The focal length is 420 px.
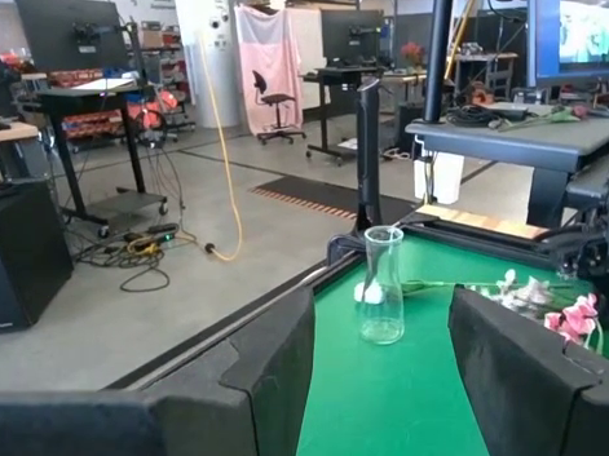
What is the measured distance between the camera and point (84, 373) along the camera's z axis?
178.5cm

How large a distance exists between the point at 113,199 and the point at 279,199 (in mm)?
1284

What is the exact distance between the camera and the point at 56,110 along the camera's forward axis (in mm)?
2775

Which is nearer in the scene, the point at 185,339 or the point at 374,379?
the point at 374,379

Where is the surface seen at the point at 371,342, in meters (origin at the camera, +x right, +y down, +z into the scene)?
(0.086, 0.146, 0.524)

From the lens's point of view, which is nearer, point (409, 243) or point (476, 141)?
point (409, 243)

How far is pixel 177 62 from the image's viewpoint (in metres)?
5.689

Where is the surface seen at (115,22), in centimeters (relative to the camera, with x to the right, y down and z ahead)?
(-123.2, -135.4, 288.7)

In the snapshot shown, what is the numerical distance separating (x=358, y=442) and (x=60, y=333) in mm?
2060

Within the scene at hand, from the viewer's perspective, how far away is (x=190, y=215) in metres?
3.340

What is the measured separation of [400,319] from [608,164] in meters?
0.742

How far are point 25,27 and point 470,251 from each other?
2861 mm

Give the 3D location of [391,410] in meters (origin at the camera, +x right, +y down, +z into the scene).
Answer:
(0.090, 0.189, 0.424)

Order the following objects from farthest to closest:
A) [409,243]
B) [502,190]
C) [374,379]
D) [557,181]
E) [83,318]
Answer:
[502,190], [83,318], [557,181], [409,243], [374,379]

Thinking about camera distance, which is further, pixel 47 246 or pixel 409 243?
pixel 47 246

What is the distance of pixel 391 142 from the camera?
14.704ft

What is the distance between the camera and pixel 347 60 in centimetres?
378.7

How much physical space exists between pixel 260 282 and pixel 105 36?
192.6 cm

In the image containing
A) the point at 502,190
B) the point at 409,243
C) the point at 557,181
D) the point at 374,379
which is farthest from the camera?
the point at 502,190

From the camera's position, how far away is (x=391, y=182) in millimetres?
3700

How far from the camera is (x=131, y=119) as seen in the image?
3.186 meters

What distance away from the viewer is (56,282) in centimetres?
239.8

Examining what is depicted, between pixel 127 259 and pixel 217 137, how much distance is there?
127.77 inches
